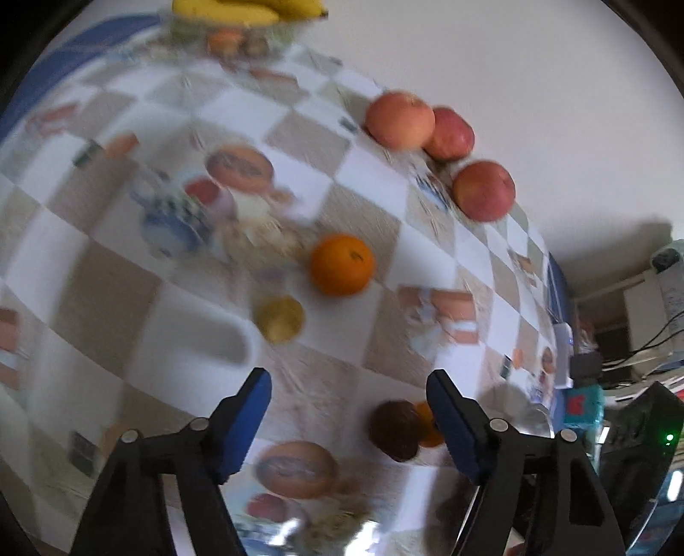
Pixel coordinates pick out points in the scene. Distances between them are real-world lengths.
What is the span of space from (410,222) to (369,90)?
22.4 centimetres

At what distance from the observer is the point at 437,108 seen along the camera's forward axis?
241mm

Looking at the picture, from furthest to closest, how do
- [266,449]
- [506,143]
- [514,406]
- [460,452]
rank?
[506,143] > [514,406] > [266,449] > [460,452]

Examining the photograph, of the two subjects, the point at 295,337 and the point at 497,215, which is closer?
the point at 295,337

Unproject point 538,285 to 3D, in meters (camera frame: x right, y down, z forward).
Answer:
(0.328, -0.028, 0.365)

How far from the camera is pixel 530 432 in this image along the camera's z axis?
0.817 ft

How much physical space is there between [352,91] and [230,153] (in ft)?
0.676

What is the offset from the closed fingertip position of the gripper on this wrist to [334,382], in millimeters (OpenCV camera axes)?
(-7, 16, 27)

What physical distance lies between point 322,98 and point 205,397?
29.3 centimetres

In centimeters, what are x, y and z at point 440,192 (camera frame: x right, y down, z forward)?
(10.5, -12.3, 26.6)

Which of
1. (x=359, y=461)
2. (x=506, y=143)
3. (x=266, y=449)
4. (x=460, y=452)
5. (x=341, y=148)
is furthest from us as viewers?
(x=506, y=143)

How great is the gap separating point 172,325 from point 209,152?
12.3cm

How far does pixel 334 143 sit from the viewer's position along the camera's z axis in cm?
20.2

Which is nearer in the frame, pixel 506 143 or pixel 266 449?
pixel 266 449

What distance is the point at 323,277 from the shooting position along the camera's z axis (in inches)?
5.84

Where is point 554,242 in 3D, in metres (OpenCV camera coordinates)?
(0.457, -0.129, 0.435)

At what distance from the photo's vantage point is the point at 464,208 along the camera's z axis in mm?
270

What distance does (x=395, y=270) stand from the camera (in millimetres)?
199

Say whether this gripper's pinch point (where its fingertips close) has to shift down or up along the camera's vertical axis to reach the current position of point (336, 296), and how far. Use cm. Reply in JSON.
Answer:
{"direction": "up", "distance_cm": 3.8}

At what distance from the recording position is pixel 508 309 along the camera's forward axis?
0.876ft

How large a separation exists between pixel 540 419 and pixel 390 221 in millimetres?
301

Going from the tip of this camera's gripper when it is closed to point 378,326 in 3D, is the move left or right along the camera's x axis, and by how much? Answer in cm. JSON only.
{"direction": "right", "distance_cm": 2.3}

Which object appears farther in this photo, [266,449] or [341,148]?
[341,148]

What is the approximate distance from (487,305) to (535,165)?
299 millimetres

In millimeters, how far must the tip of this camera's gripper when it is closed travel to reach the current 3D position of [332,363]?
31

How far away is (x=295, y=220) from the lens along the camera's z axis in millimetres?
170

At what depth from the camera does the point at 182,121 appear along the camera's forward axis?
0.459 ft
